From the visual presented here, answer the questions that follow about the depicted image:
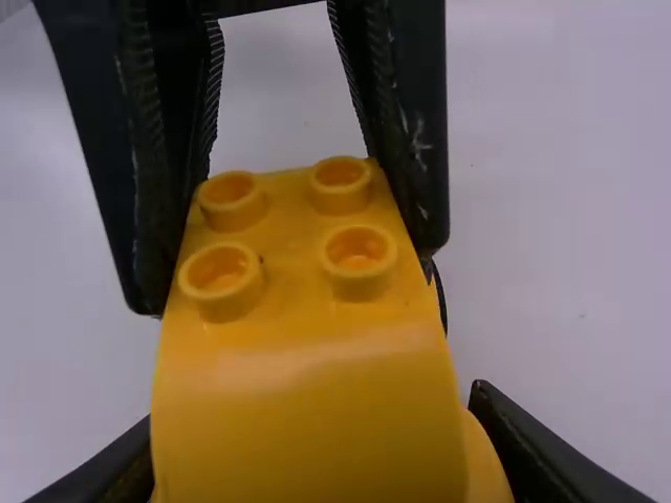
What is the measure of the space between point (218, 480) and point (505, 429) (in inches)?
1.84

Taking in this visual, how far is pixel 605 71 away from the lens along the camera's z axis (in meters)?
0.212

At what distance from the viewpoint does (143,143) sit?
5.1 cm

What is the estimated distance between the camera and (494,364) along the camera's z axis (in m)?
0.109

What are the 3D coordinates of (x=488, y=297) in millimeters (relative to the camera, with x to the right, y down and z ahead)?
(45, 12, 123)

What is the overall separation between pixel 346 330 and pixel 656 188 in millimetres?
159

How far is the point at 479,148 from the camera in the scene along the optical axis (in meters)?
0.173

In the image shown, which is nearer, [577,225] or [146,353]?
[146,353]

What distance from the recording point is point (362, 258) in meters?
0.055

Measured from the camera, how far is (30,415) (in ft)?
0.349

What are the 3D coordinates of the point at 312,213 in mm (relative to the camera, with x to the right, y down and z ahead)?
(-4, -6, 62)

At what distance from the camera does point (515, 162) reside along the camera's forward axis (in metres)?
0.165

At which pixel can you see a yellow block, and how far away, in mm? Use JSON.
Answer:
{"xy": [303, 399], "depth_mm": 47}

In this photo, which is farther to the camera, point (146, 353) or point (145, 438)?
point (146, 353)

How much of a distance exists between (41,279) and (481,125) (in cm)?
18.5

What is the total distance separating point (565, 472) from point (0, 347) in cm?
14.7

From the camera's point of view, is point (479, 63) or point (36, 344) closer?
point (36, 344)

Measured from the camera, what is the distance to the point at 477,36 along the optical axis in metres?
0.251
